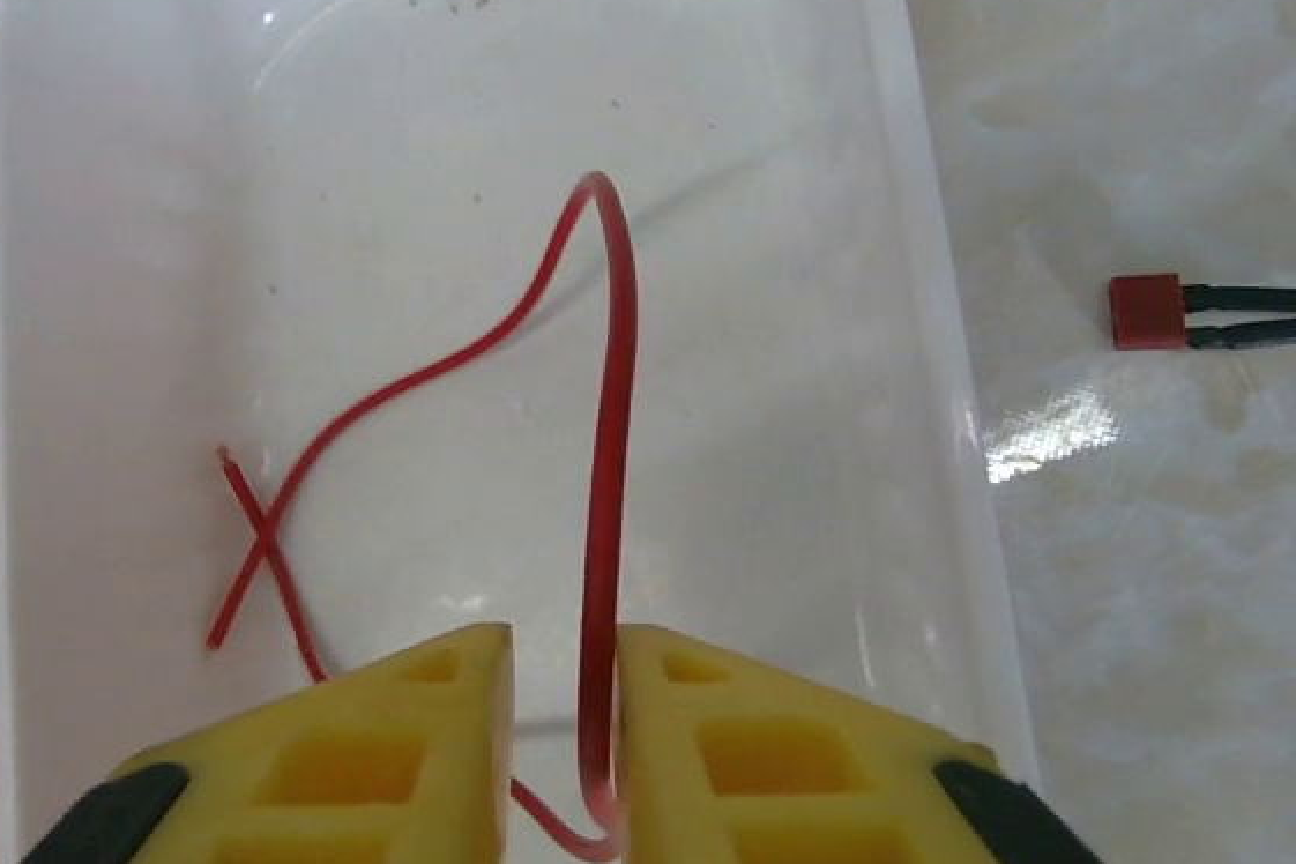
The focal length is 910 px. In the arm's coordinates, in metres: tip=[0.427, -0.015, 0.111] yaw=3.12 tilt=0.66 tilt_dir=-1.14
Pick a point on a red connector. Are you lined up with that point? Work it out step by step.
Red connector: at (1144, 310)
Spot straight below the gripper: (710, 561)
Error right in the image: about 0.080 m
Error up in the image: about 0.047 m
Image right, in the arm's axes = (cos(yaw), sin(yaw)) = (cos(3.12), sin(3.12)) = (-1.000, 0.022)
Image up, in the arm's axes = (-sin(yaw), cos(yaw)) = (-0.022, -1.000)
Move = error right * image right + error up * image up = 0.080 * (-1.000, 0.022) + 0.047 * (-0.022, -1.000) = (-0.081, -0.045) m
Goal = tip + move = (0.427, -0.015) + (-0.081, -0.045) = (0.346, -0.060) m
Length of the move = sqrt((-0.081)^2 + (-0.045)^2) = 0.093 m
Lined up (within 0.02 m)? 0.093 >= 0.02, so no
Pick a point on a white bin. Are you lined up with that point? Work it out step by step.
White bin: at (904, 225)
Spot straight below the gripper: (710, 561)
Error right in the image: about 0.037 m
Error up in the image: about 0.052 m
Image right, in the arm's axes = (cos(yaw), sin(yaw)) = (cos(3.12), sin(3.12)) = (-1.000, 0.022)
Image up, in the arm's axes = (-sin(yaw), cos(yaw)) = (-0.022, -1.000)
Move = error right * image right + error up * image up = 0.037 * (-1.000, 0.022) + 0.052 * (-0.022, -1.000) = (-0.038, -0.051) m
Goal = tip + move = (0.427, -0.015) + (-0.038, -0.051) = (0.389, -0.066) m
Length of the move = sqrt((-0.038)^2 + (-0.051)^2) = 0.064 m
Lined up (within 0.02 m)? 0.064 >= 0.02, so no
